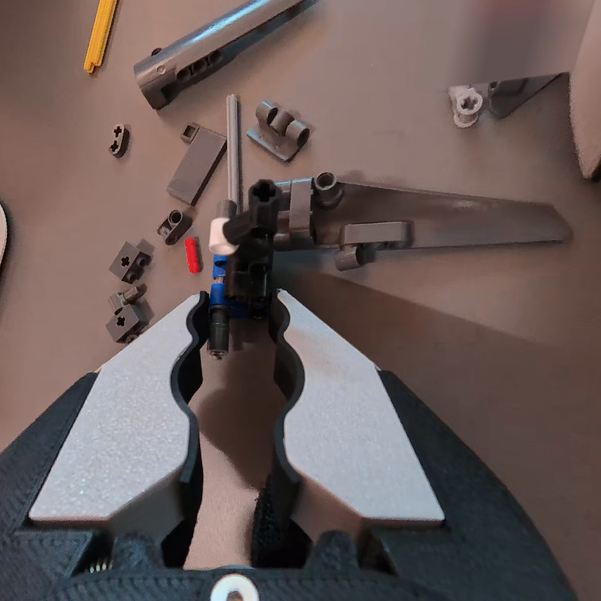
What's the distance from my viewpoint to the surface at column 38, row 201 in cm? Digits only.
19.3

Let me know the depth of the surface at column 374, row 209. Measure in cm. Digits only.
14.6

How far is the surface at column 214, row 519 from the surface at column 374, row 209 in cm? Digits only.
13.4

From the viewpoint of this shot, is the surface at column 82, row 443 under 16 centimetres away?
yes

